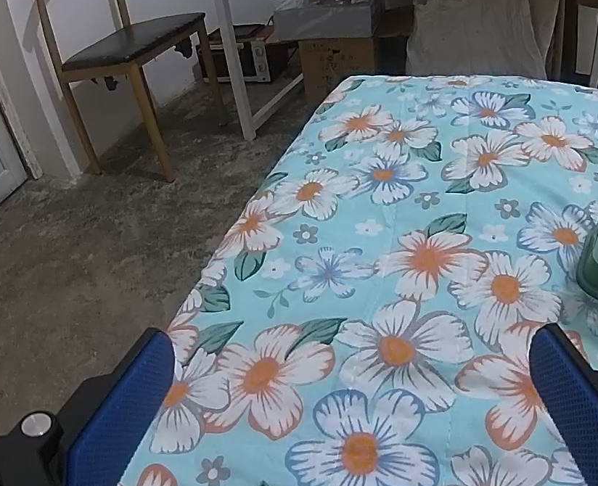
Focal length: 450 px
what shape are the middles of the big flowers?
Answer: roughly round
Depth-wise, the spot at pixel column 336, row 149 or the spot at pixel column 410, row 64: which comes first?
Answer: The spot at pixel column 336, row 149
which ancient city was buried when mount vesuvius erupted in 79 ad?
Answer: pompeii
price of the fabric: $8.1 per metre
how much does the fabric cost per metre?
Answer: it costs $8.1 per metre.
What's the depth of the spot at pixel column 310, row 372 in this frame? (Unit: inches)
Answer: 8.5 inches
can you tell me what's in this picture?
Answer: a gripper with blue pads is held open over a light blue floral cloth, with a chair, a box and a bare grey floor in the background.
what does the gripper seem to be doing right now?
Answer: hovering open over a covered surface
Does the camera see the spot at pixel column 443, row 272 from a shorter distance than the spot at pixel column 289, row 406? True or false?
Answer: False
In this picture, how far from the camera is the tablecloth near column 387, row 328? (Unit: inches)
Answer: 8.8 inches
